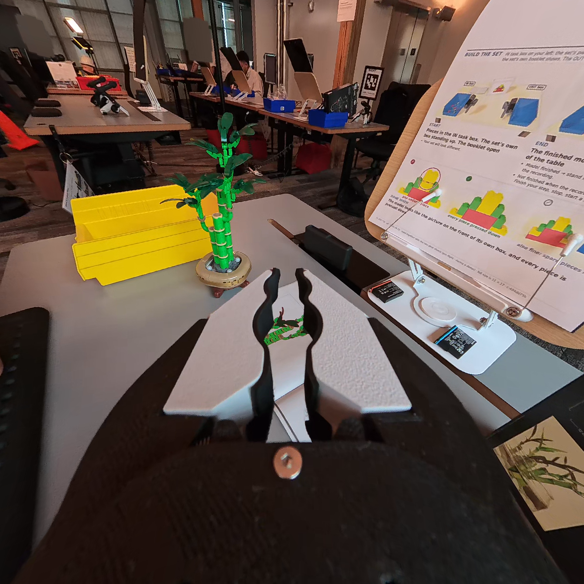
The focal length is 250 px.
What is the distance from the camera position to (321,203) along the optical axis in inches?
104.85

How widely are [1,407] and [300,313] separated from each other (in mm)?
398

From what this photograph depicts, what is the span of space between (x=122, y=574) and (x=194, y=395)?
0.033 meters

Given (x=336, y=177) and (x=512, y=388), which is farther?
(x=336, y=177)

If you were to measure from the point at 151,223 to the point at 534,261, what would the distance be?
74.0 centimetres

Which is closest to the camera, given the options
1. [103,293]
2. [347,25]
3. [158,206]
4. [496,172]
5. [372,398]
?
[372,398]

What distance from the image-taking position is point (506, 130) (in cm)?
28.3

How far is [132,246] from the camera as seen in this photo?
1.496 feet

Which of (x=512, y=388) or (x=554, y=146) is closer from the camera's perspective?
(x=554, y=146)

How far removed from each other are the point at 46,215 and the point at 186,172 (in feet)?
5.190

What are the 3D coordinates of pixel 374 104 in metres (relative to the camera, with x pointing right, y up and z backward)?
(1.606, 3.654, -4.766)

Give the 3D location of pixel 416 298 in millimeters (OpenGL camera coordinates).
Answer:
(245, -13, -481)

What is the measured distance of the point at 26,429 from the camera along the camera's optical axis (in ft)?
0.891

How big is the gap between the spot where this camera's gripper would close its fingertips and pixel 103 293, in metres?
0.469

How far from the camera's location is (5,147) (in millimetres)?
3565

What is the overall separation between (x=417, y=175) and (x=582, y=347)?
0.280 metres

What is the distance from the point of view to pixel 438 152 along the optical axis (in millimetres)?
341

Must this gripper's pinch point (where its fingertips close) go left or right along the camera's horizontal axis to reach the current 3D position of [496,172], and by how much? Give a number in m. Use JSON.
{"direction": "right", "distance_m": 0.246}

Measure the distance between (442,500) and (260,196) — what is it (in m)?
2.900

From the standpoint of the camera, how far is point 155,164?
11.027 ft

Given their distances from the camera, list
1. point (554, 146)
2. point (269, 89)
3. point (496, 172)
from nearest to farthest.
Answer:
point (554, 146) → point (496, 172) → point (269, 89)

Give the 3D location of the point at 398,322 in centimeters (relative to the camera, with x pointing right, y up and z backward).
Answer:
(19.2, -5.5, -44.0)

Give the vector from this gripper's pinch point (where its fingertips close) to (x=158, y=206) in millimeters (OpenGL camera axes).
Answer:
(-337, 205, -470)

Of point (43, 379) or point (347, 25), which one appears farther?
point (347, 25)

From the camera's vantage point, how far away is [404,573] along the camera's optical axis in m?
0.038

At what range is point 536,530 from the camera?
8.73 inches

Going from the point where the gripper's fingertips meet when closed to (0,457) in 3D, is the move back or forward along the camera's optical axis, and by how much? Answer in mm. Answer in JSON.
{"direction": "forward", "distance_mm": 95}
